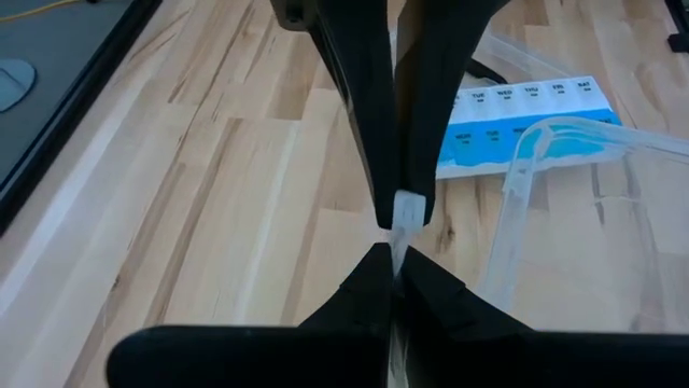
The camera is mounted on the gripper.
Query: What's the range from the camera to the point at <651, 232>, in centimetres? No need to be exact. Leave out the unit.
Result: 32
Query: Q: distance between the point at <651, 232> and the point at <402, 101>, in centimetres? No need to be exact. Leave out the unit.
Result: 35
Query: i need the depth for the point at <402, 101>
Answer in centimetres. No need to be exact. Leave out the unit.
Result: 10
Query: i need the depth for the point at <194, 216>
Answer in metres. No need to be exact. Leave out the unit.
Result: 0.35
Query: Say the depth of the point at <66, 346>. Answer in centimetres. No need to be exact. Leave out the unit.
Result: 30
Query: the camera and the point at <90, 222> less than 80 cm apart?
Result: Yes.
